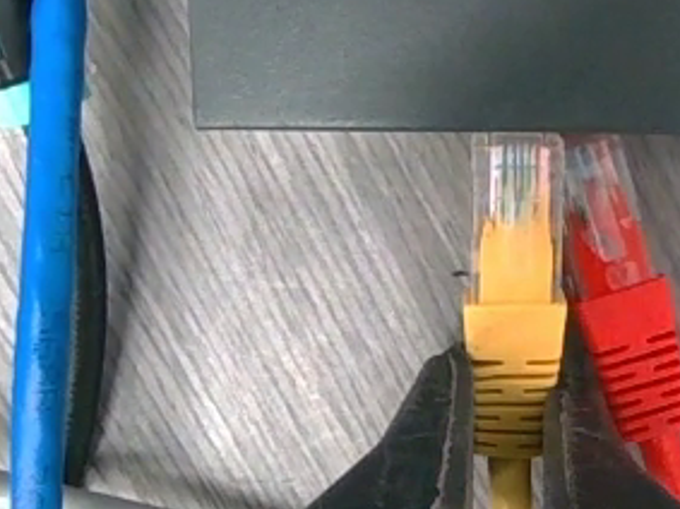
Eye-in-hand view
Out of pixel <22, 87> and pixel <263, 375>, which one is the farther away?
pixel <263, 375>
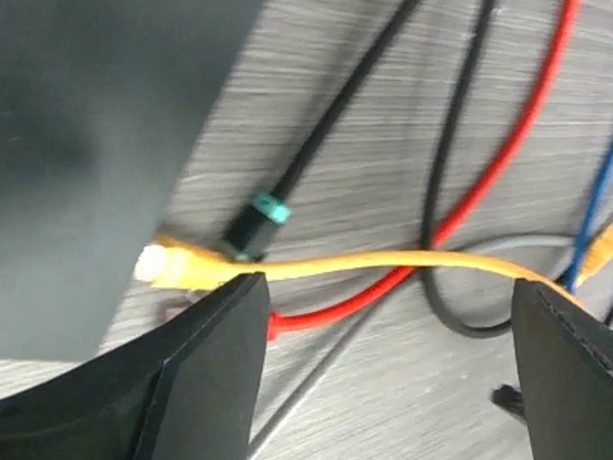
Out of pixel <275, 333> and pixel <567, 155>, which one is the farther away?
pixel <567, 155>
